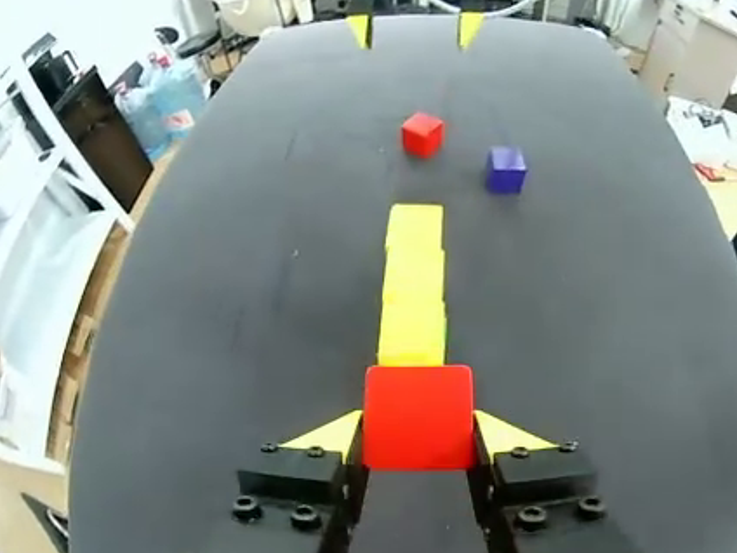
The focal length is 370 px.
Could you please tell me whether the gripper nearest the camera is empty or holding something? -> Holding something
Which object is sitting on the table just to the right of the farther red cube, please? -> A purple-blue cube is just to the right of the farther red cube.
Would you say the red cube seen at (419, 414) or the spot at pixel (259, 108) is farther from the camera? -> the spot at pixel (259, 108)
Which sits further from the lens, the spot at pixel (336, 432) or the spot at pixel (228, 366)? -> the spot at pixel (228, 366)
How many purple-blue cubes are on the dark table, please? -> There is one purple-blue cube on the table.
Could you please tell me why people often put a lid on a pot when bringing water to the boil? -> A lid traps heat and steam, so the water boils faster and uses less energy.
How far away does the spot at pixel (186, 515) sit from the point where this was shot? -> roughly 0.217m
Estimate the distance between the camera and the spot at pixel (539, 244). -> roughly 0.291m
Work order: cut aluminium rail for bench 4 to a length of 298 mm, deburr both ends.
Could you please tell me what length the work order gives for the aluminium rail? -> 298 mm
